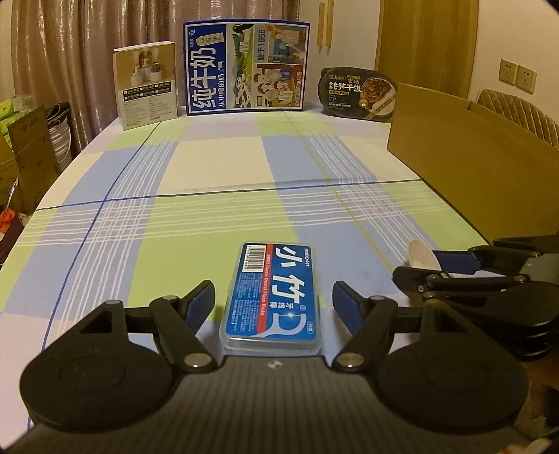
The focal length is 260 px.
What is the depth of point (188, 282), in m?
0.190
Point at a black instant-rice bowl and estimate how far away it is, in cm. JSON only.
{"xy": [360, 94], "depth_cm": 55.0}
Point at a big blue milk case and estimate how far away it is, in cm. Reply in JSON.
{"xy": [246, 66], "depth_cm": 50.0}
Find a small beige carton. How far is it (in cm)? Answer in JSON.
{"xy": [147, 84], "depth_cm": 44.5}
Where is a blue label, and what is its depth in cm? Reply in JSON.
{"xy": [271, 279], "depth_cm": 15.0}
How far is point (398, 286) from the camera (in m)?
0.185
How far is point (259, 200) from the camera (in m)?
0.285
